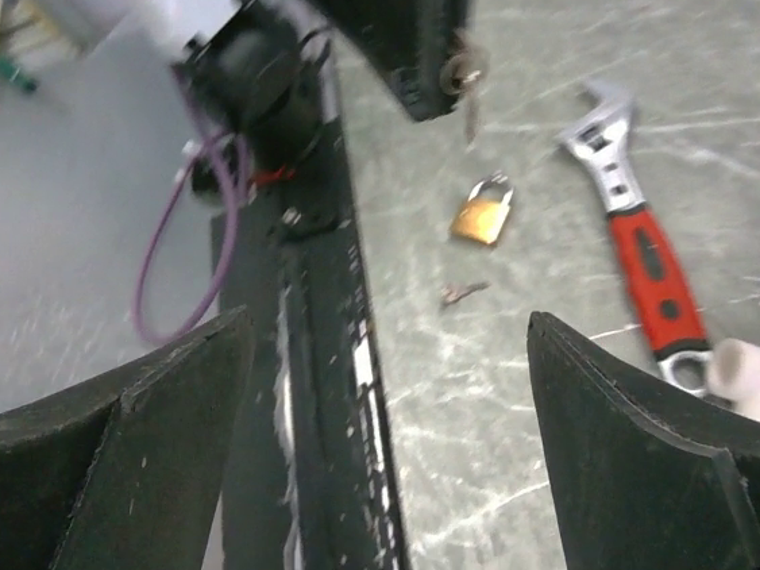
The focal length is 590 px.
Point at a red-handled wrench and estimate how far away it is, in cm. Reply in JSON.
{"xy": [594, 139], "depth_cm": 44.0}
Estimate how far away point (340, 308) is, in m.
0.445
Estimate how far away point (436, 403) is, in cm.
39.3
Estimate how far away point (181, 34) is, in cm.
38.1
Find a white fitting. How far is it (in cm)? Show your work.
Location: (745, 370)
Endpoints: (754, 346), (754, 395)
Span in pixels = 395 - 346 = 49 px
Actual span ~ 2.6 cm
Depth = focal length * actual span / span in pixels = 590 * 2.6 / 49 = 31.3 cm
